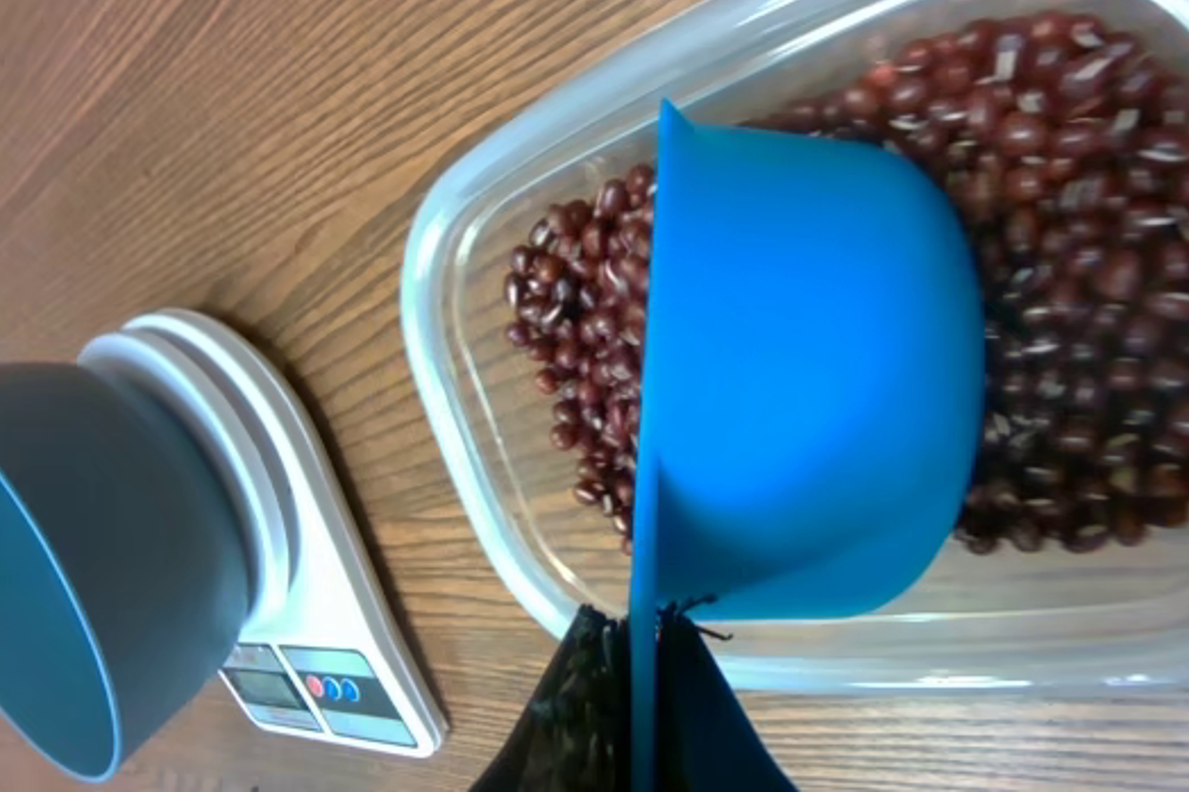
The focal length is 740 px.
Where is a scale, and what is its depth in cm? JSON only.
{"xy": [323, 677], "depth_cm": 33.7}
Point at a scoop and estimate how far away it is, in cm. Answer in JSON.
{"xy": [818, 339], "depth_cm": 9.9}
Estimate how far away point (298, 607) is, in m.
0.321
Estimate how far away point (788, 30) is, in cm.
11.3
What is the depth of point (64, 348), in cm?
40.9
